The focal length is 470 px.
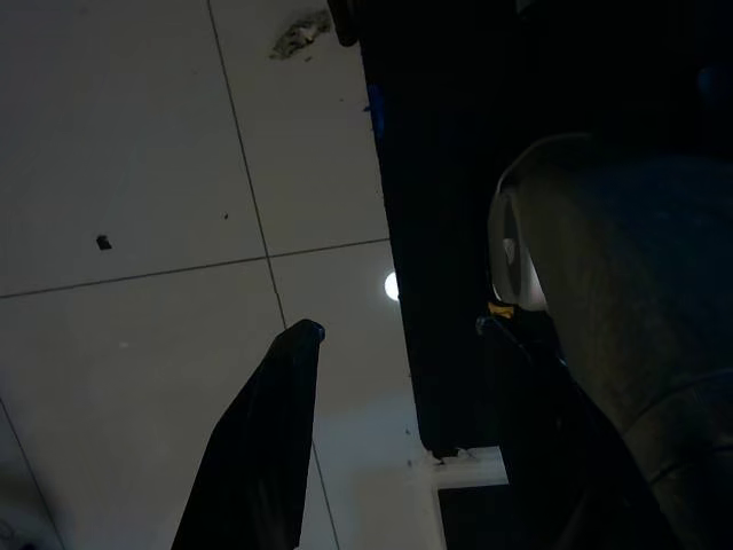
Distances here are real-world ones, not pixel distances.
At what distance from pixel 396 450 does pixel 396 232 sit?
1.138 feet

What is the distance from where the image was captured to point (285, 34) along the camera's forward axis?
2.054 ft

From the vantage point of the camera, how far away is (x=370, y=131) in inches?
24.96

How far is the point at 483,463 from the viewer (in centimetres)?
71.7

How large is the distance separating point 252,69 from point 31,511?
2.978 ft

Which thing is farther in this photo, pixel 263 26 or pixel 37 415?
pixel 37 415

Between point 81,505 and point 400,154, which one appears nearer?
point 400,154

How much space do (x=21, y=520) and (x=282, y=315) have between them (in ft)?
2.25

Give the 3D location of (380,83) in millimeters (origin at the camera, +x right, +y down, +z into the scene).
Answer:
(13, -252, 615)

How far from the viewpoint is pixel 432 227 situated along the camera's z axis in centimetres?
64.4

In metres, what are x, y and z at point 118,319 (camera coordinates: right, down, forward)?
(-0.431, 0.078, 0.792)

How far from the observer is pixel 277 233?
699 millimetres

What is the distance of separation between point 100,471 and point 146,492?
0.10 meters

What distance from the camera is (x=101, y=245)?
78.1 cm

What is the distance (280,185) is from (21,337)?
570 millimetres

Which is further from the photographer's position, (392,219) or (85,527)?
(85,527)

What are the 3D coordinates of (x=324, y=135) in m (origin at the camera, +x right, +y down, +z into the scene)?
(-0.064, -0.192, 0.649)

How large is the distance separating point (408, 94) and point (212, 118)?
286mm

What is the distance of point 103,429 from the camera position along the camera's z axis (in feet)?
2.71

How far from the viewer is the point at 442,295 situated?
664 millimetres

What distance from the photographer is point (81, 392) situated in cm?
82.4
